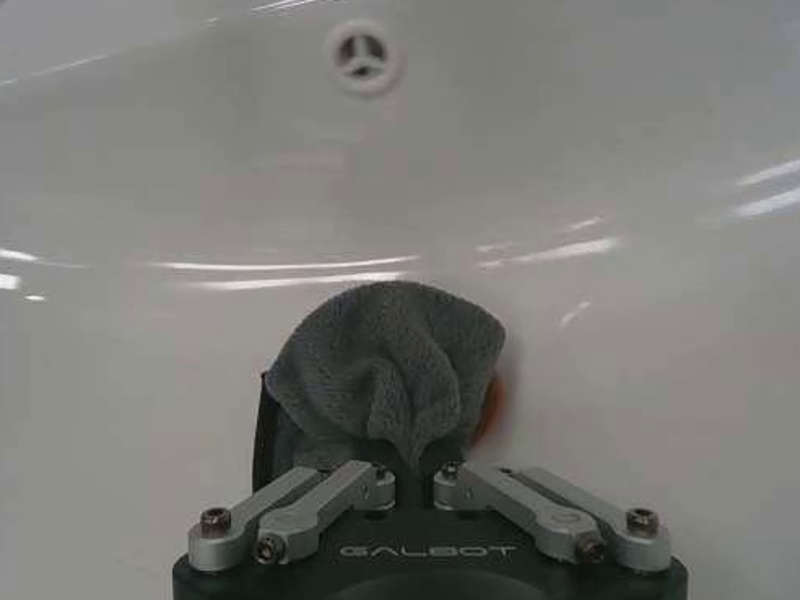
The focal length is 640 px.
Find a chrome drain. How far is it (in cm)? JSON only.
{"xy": [361, 52], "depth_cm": 23.5}
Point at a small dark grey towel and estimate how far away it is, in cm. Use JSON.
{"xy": [379, 345], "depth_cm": 19.4}
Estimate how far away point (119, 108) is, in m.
0.258
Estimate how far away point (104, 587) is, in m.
0.254
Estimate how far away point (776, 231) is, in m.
0.224
